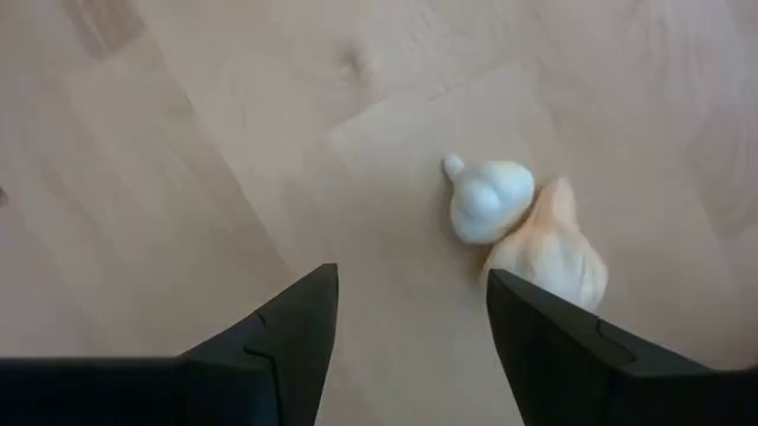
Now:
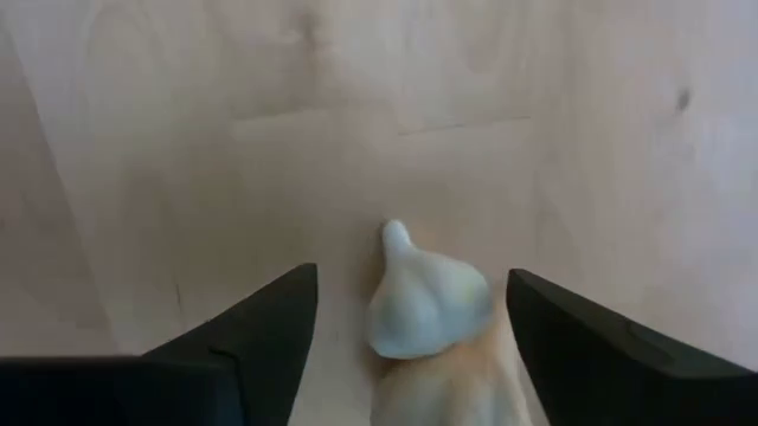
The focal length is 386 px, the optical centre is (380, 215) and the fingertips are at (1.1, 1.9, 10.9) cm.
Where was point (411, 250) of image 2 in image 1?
[465, 169]
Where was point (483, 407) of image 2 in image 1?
[553, 246]
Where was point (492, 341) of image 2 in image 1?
[548, 201]
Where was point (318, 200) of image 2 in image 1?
[394, 159]
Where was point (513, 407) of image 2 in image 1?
[579, 244]
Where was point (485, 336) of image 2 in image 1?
[541, 205]
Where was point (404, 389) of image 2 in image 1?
[496, 258]
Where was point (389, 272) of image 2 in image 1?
[456, 186]
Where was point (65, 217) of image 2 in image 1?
[256, 223]
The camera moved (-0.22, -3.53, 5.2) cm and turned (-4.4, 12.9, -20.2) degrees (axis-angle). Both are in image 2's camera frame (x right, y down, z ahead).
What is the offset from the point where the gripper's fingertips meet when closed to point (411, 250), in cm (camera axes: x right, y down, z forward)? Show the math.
Same point in image 1: (465, 169)
Lens distortion: small
With the camera's turn undone = (465, 169) rotated by (4.4, -12.9, 20.2) degrees = (394, 158)
Shift in y = 158 - 250 = -92 px
Pixels from centre = 158 - 215 = -57 px
Depth = (focal length · move down - pixels from centre · move ahead) / shift = (386 · (-3.53) - (-57) · 5.2) / (-92) = (-1362.58 - (-296.4)) / (-92) = -1066.18 / (-92) = 11.6 cm
Right of the camera = (x - centre x) · depth / focal length = (411 - 380) · 11.6 / 386 = 0.9 cm
Down from the camera = (y - centre y) · depth / focal length = (250 - 215) · 11.6 / 386 = 1.1 cm
Offset = (right, down, depth) - fingertips = (0.9, 1.1, 11.6) - (1.1, 1.9, 10.9) = (-0.2, -0.8, 0.7) cm
Between the fingers? maybe
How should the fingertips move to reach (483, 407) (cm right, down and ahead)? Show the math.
Same point in image 1: (553, 246)
Lens distortion: small
With the camera's turn undone = (553, 246) rotated by (4.4, -12.9, 20.2) degrees = (443, 255)
Shift in y = 255 - 407 = -152 px
Pixels from centre = 255 - 215 = 40 px
Depth = (focal length · move down - pixels from centre · move ahead) / shift = (386 · (-3.53) - 40 · 5.2) / (-152) = (-1362.58 - 208) / (-152) = -1570.58 / (-152) = 10.3 cm
Right of the camera = (x - centre x) · depth / focal length = (483 - 380) · 10.3 / 386 = 2.7 cm
Down from the camera = (y - centre y) · depth / focal length = (407 - 215) · 10.3 / 386 = 5.1 cm
Offset = (right, down, depth) - fingertips = (2.7, 5.1, 10.3) - (1.1, 1.9, 10.9) = (1.6, 3.2, -0.6) cm
Between the fingers? no
